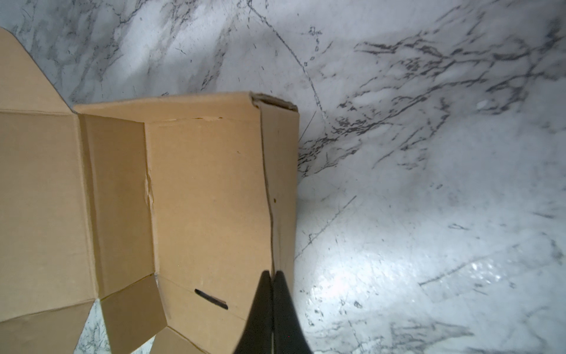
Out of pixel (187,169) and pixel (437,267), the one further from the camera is pixel (187,169).
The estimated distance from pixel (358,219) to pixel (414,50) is 9.0 cm.
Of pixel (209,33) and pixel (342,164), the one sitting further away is pixel (209,33).
